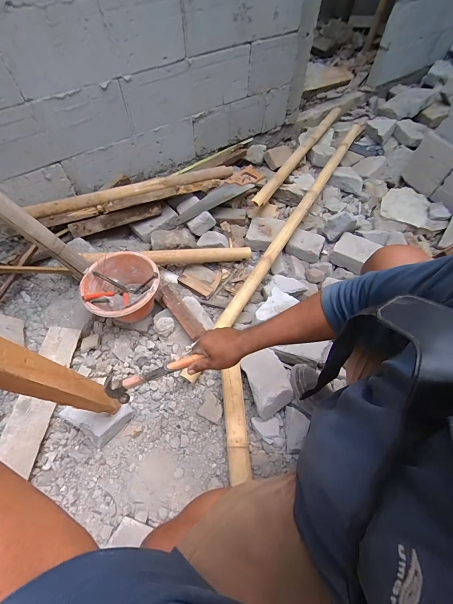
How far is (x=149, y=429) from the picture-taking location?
0.795 m

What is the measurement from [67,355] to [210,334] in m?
0.593

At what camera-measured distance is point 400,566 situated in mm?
172

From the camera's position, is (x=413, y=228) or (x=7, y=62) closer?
(x=7, y=62)

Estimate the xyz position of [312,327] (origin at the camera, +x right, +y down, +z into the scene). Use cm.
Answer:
(15.4, 4.6, 50.0)

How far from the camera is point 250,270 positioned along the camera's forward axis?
119.4 cm

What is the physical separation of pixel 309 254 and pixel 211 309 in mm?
494

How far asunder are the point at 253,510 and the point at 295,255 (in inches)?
39.06

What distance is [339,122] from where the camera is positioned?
5.657 ft

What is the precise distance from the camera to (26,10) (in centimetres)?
77.6

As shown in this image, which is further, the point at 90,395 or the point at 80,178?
the point at 80,178

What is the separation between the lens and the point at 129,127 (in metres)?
1.129

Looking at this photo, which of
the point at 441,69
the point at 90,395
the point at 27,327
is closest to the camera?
the point at 90,395

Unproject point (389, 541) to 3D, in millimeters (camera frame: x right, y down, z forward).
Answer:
(108, 159, 185)

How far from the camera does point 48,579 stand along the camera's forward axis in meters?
0.150

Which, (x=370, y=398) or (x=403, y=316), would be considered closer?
(x=403, y=316)

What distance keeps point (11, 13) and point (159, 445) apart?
1.255m

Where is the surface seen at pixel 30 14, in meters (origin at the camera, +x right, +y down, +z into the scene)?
(-0.552, -0.808, 0.785)

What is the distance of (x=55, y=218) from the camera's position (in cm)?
108.2

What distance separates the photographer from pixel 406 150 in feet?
5.144

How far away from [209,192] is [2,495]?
49.54 inches

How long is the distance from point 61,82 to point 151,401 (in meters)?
1.075

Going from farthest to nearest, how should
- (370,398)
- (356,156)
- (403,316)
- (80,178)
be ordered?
(356,156)
(80,178)
(370,398)
(403,316)
